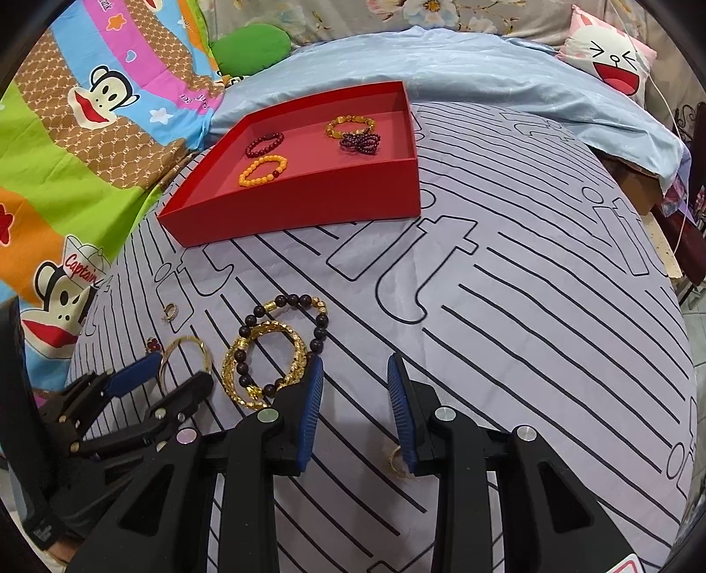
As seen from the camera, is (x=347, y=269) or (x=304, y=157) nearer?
(x=347, y=269)

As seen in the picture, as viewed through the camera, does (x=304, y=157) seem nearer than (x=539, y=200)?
No

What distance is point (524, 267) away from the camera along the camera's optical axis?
0.504ft

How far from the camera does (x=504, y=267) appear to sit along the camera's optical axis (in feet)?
0.516

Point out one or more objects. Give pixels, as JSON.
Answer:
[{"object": "bright cartoon monkey blanket", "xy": [88, 132]}, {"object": "pale blue quilt", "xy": [463, 66]}]

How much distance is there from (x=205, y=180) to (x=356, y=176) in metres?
0.216

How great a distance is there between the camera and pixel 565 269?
14.4 cm

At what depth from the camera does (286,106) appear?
0.318 meters

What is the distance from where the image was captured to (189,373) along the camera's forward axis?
0.169 m

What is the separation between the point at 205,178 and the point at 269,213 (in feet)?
0.494

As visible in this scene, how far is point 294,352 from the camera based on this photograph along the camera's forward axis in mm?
160

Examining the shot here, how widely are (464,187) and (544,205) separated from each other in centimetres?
7.1

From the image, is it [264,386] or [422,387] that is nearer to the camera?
[422,387]

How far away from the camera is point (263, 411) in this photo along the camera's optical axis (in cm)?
7.9

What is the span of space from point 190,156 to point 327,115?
1.085ft

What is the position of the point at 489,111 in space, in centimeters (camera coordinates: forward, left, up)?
(28.4, -18.9, 26.0)

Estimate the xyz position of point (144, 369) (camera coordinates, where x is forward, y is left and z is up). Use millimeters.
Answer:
(159, 162, -56)

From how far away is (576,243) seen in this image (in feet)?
0.496
